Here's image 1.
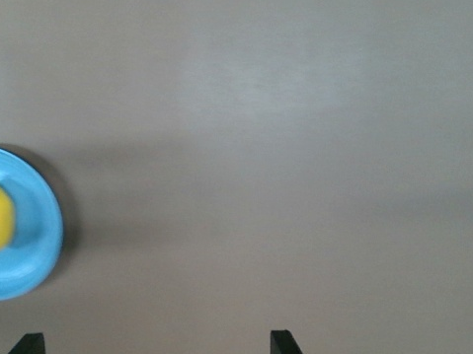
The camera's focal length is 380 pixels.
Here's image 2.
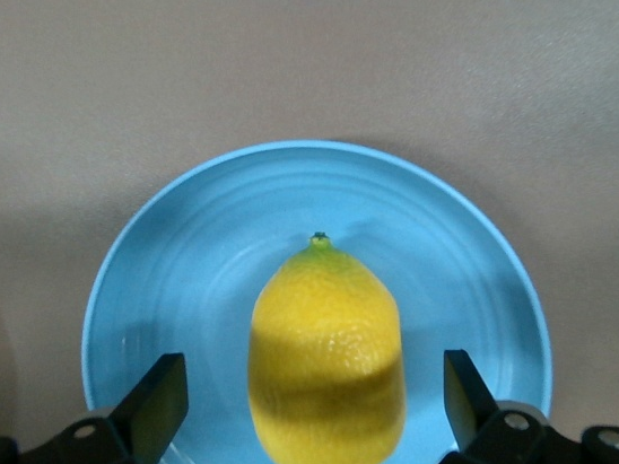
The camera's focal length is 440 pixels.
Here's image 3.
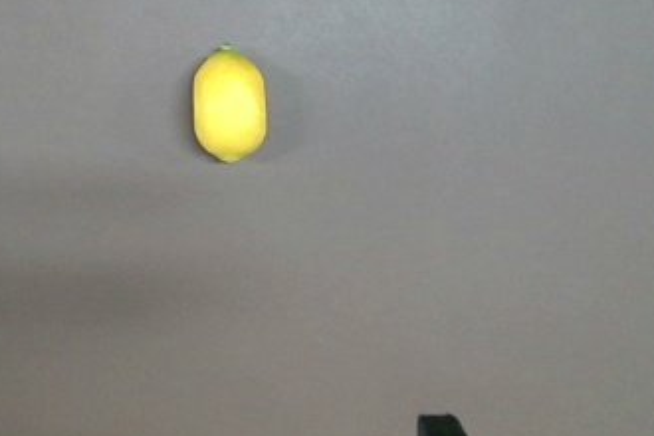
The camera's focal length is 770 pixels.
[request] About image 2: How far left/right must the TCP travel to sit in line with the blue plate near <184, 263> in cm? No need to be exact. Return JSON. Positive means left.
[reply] {"left_cm": 6}
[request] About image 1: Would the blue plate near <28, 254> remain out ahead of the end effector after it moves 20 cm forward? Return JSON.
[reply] {"result": true}
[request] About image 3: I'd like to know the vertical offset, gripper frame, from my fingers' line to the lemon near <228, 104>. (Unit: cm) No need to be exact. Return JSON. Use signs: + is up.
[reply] {"up_cm": 4}
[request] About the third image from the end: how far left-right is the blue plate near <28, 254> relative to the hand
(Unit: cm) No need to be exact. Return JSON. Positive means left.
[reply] {"left_cm": 18}
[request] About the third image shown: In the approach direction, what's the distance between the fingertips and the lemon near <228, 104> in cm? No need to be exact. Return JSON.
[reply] {"result_cm": 43}
